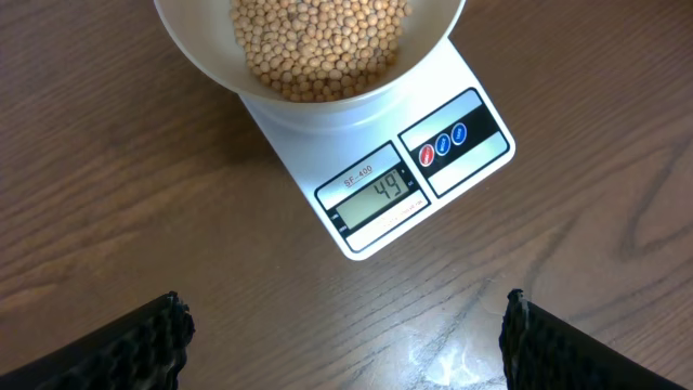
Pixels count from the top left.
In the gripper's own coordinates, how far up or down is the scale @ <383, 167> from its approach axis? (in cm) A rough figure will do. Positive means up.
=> -2
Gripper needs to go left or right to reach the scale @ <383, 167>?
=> right
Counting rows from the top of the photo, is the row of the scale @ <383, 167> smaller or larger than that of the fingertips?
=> smaller
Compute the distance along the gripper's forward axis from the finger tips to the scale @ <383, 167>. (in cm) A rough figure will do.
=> 17
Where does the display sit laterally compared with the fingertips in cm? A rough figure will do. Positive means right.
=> 3
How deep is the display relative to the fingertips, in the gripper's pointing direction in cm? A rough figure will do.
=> 16
